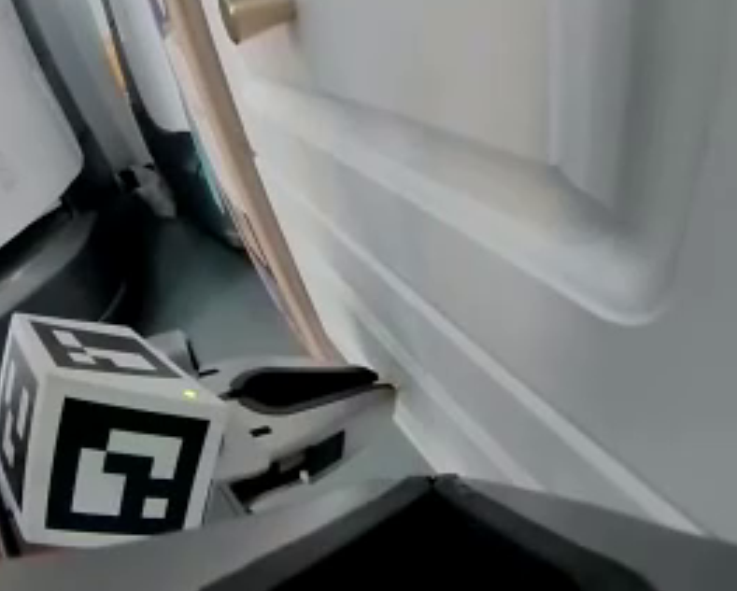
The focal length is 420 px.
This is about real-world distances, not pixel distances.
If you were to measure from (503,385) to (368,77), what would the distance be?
109mm

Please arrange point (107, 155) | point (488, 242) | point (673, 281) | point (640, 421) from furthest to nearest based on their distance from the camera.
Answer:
point (107, 155)
point (488, 242)
point (640, 421)
point (673, 281)

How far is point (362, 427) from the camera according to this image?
0.24 meters

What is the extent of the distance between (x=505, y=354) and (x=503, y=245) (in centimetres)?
4.2

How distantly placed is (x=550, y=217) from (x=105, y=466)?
0.16 m

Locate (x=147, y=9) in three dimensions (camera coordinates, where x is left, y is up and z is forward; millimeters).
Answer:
(328, 397, 511)

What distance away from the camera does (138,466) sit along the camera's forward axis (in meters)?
0.14

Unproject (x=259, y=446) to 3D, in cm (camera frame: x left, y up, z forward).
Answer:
(5.3, -7.1, 19.7)

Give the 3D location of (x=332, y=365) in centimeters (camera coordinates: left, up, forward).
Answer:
(2.4, -4.6, 27.9)

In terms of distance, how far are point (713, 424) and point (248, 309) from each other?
2.196 feet

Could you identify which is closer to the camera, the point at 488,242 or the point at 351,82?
the point at 488,242

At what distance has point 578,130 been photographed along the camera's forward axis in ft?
0.21

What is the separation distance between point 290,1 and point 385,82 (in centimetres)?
6.0

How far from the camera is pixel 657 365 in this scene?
0.07 meters

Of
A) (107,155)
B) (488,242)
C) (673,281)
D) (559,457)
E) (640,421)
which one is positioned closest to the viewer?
(673,281)

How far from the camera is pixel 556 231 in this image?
8.0 cm

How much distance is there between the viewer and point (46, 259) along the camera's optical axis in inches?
21.92

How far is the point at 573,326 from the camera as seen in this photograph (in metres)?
0.09

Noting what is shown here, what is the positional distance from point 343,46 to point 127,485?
168 mm

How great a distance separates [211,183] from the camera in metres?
0.54

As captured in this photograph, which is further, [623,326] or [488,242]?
[488,242]

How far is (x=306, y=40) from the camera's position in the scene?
0.14m

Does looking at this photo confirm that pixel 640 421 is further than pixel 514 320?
No
